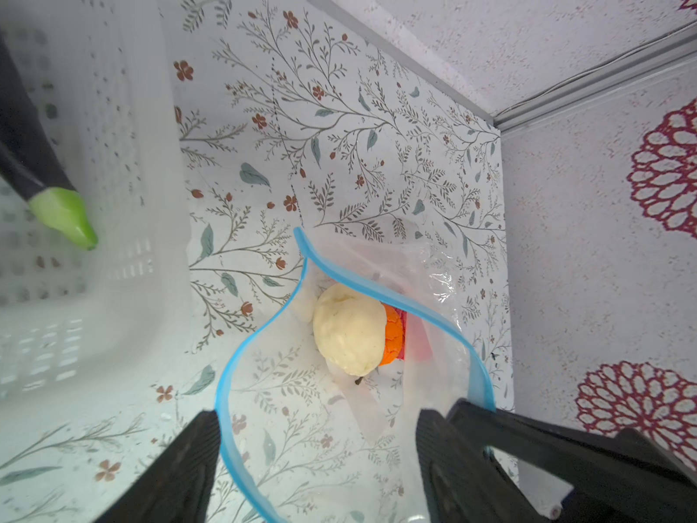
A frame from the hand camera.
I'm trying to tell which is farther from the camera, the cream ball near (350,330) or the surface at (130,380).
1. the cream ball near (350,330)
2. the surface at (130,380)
1
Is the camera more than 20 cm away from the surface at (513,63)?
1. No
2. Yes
2
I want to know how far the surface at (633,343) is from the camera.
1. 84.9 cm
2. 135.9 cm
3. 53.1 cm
3
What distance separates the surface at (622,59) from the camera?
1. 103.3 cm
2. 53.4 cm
2
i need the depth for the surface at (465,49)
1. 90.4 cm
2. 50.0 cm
2
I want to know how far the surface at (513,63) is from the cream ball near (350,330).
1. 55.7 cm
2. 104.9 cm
1
